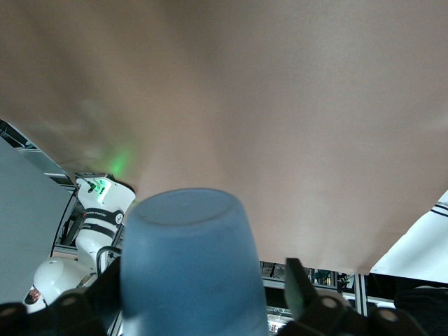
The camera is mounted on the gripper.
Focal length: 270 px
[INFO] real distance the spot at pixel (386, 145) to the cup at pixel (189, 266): 58.4 centimetres
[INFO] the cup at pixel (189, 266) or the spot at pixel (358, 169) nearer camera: the cup at pixel (189, 266)
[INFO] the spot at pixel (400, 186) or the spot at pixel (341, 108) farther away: the spot at pixel (400, 186)
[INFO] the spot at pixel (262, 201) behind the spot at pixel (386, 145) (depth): 31.0 centimetres
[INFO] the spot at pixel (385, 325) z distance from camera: 9.2 centimetres
